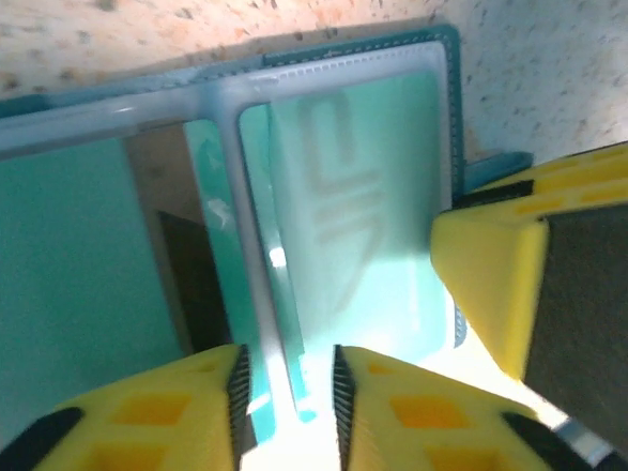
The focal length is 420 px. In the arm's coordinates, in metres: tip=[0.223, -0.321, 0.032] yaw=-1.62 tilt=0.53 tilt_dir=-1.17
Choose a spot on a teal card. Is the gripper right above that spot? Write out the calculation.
Teal card: at (361, 225)
Where the gripper would land: (269, 342)
Error right in the image ~ 0.026 m
Error up in the image ~ 0.026 m
Image right, in the arm's axes = (cos(yaw), sin(yaw)) = (cos(-1.62), sin(-1.62)) = (-0.049, -0.999)
Image up, in the arm's axes = (-sin(yaw), cos(yaw)) = (0.999, -0.049)
Move = error right * image right + error up * image up = 0.026 * (-0.049, -0.999) + 0.026 * (0.999, -0.049) = (0.025, -0.027) m
Goal = tip + move = (0.223, -0.321) + (0.025, -0.027) = (0.248, -0.348) m
Distance to move = sqrt(0.025**2 + (-0.027)**2) = 0.037 m
Lined up (within 0.02 m)? 0.037 >= 0.02, so no
